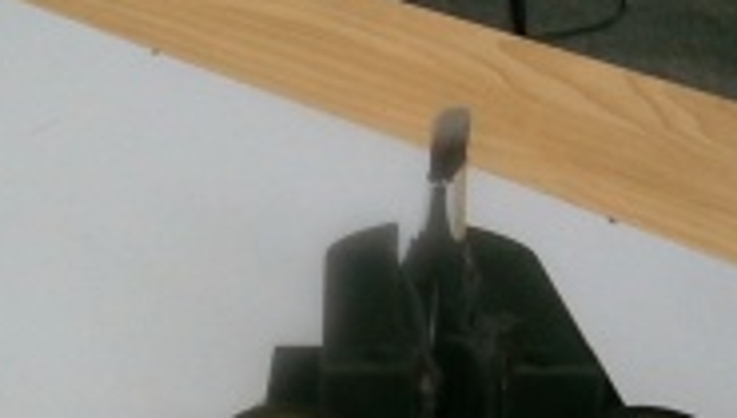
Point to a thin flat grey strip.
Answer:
(448,161)

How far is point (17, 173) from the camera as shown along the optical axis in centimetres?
32.4

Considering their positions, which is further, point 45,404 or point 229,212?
point 229,212

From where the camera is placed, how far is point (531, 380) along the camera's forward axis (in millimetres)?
77

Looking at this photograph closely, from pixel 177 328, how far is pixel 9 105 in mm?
140

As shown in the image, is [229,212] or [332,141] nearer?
[229,212]

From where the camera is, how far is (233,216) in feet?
0.994

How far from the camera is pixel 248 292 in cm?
28.1

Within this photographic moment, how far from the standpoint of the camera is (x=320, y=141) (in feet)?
1.069

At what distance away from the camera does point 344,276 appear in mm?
96

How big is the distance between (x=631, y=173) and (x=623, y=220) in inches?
0.96

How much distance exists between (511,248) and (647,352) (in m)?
0.173

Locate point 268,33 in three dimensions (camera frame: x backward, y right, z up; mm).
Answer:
(-401, -46, 80)

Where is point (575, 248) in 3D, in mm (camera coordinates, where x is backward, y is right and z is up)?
(-285, 67, -13)

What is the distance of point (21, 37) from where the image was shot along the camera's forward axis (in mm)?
379

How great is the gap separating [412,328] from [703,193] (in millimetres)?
265

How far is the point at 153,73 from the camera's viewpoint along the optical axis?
0.357 meters

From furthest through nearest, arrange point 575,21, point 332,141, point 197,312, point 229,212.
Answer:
point 575,21 > point 332,141 > point 229,212 > point 197,312
